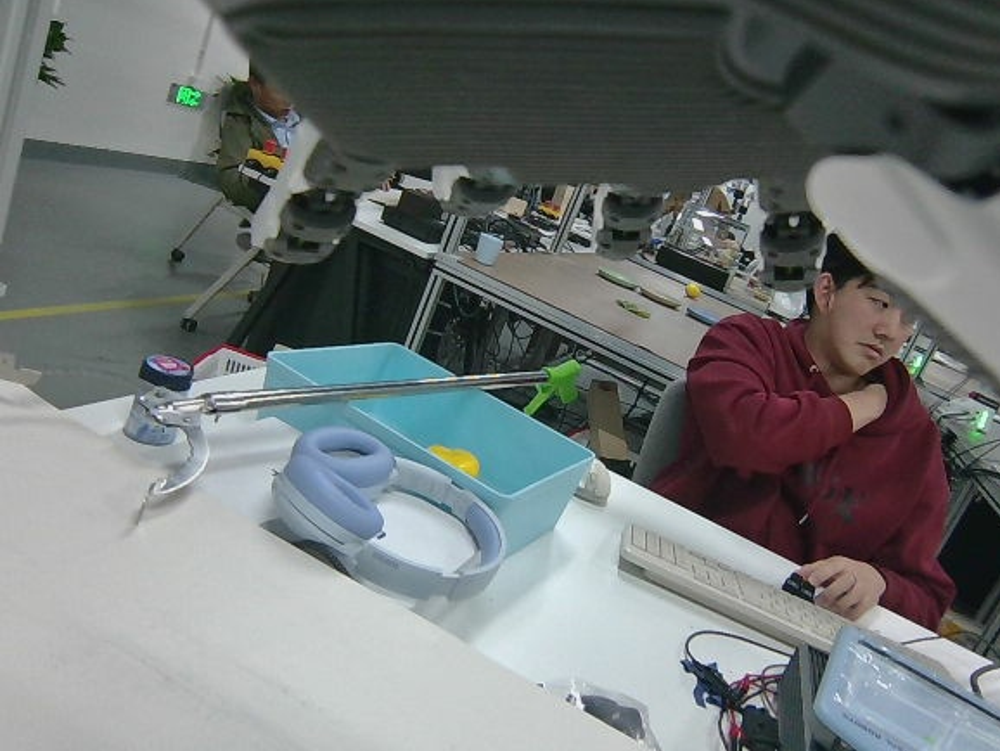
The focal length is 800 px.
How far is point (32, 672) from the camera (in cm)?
36.8
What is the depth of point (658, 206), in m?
0.188
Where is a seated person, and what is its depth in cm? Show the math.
Pixel: (814, 430)
Edge pixels: (704, 336), (947, 501)
Apparent span = √((947 - 704)² + (501 - 336)²) = 294 px
Real span ≈ 42.4 cm
Depth = focal length · real span / apparent span = 800 · 42.4 / 294 = 115.4 cm
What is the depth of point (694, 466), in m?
1.229
